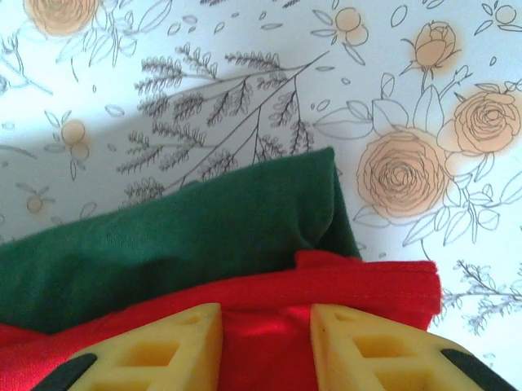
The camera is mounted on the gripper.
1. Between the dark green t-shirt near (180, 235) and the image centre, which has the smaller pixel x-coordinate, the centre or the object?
The object
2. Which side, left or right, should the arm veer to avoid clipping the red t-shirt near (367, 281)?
Left
